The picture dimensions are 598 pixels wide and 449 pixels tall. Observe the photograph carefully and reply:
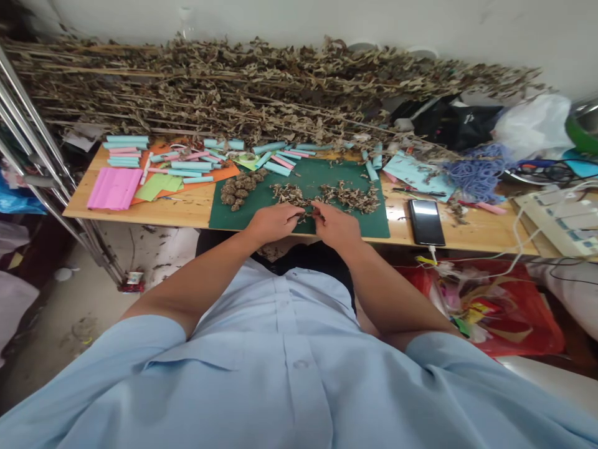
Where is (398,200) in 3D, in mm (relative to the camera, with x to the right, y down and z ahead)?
(260, -85, 611)

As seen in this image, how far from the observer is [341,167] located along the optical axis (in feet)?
1.951

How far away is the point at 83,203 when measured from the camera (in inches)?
14.60

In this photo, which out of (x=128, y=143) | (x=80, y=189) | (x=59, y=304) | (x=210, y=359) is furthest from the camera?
(x=59, y=304)

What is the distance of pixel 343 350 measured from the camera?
0.736 feet

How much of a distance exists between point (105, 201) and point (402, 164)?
76.3cm

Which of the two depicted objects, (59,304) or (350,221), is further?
(59,304)

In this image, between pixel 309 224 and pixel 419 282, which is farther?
pixel 419 282

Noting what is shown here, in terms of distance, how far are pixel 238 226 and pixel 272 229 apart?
0.107 metres

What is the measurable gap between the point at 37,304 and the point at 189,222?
1.247 meters

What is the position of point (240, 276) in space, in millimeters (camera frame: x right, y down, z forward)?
(-146, 171, 475)

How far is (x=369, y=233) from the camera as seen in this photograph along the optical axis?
55.2 centimetres

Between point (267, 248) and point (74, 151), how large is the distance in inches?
37.37

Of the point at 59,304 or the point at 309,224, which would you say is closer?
the point at 309,224

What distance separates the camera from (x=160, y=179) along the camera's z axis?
0.442 meters

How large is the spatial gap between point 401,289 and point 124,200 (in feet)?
2.007

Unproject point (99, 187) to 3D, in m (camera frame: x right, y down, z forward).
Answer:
(-0.462, -0.116, 0.376)

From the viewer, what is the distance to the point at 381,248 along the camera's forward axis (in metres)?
1.418

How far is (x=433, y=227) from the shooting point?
1.953ft

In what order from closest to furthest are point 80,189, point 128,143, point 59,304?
1. point 80,189
2. point 128,143
3. point 59,304

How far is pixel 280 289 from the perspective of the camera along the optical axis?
0.415m

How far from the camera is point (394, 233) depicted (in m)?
0.569

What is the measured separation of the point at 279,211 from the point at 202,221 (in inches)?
7.52
